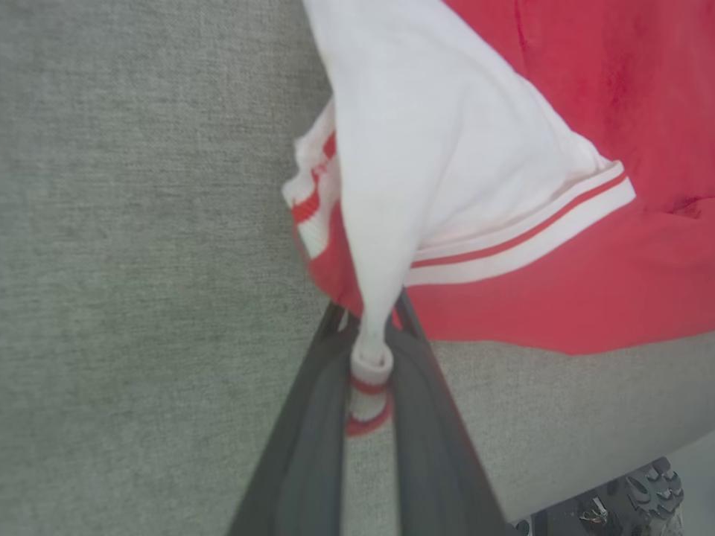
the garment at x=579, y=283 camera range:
16.7cm
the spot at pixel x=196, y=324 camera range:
12.5cm
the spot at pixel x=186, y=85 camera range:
12.0cm
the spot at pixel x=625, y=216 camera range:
16.5cm
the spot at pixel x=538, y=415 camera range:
17.6cm
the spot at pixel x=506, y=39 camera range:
14.7cm
